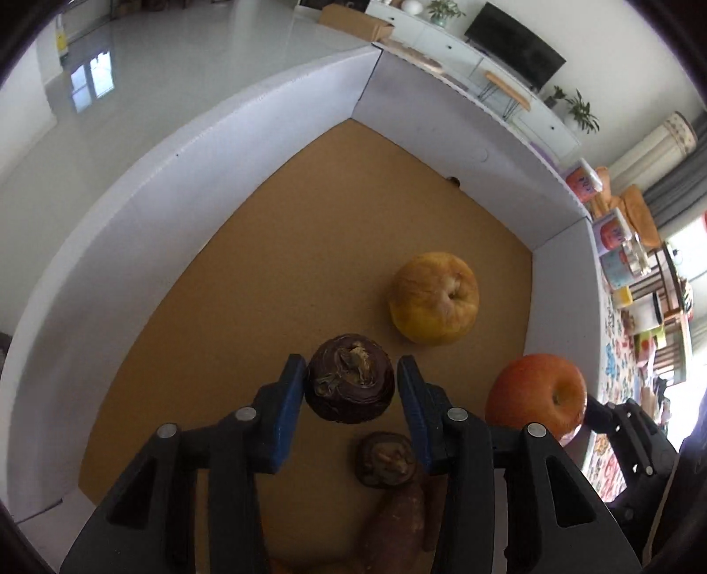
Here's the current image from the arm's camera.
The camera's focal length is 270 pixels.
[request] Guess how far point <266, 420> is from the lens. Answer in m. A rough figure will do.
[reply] Approximately 0.07 m
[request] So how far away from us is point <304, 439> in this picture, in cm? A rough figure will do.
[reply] Approximately 15 cm
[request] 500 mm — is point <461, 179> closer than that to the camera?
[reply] Yes
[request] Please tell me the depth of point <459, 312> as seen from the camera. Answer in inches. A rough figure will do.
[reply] Approximately 6 in
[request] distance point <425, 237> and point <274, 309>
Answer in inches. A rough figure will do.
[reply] Approximately 6 in
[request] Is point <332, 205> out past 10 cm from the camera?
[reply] Yes
